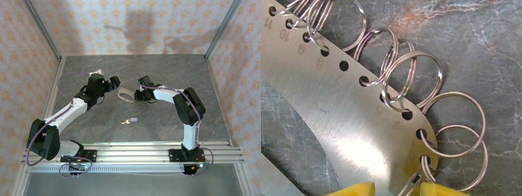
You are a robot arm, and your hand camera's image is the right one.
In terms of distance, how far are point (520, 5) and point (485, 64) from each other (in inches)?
0.86

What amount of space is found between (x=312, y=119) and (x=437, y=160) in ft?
0.175

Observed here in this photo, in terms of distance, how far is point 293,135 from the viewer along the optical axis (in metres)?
0.121

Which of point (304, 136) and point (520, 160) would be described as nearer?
point (520, 160)

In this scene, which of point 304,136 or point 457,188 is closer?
point 457,188

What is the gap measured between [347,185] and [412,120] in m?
0.040

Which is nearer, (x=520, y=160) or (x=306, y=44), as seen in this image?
(x=520, y=160)

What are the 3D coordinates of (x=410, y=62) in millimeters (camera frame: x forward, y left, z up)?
(98, -7, 13)

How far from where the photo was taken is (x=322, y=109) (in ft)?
0.354

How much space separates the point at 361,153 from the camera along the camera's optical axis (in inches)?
4.19

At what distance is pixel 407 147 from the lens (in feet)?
0.327

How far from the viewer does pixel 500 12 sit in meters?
0.085

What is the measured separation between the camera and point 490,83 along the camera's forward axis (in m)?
0.088

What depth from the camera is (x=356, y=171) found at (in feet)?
0.355

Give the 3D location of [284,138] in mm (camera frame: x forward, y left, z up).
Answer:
(123, 50, -19)

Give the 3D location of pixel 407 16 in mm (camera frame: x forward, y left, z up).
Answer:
(98, -6, 31)

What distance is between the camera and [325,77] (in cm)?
10.6

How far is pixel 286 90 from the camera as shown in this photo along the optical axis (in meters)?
0.120

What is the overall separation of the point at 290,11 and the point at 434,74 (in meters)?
0.069

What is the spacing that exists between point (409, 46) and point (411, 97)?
0.74 inches
